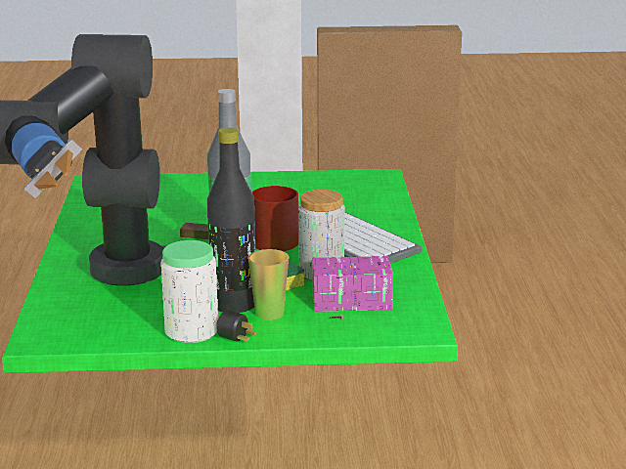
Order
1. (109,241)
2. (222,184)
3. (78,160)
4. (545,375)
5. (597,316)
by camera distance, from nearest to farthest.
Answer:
(222,184) < (109,241) < (545,375) < (597,316) < (78,160)

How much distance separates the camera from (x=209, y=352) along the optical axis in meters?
1.871

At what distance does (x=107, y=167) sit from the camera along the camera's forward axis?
2.032 metres

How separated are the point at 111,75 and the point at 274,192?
439 mm

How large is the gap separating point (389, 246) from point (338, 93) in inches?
66.03

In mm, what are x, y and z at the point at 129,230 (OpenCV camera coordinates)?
(-312, -7, 2075)

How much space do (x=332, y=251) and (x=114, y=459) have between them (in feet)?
3.843

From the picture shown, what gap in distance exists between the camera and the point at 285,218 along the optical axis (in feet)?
7.203

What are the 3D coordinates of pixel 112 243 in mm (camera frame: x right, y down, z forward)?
(-343, 16, 2088)

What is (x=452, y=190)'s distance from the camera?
394.8 centimetres

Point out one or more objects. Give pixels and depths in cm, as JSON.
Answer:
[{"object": "block", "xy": [195, 231], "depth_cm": 227.0}, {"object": "cup", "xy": [269, 282], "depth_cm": 193.3}]

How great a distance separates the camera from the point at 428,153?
3.896 meters

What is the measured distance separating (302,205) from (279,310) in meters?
0.198

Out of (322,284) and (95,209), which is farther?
(95,209)

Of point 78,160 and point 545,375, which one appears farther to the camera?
point 78,160

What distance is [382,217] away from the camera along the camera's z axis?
7.770 ft

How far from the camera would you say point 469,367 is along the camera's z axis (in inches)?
133.68

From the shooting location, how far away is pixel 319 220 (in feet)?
6.708
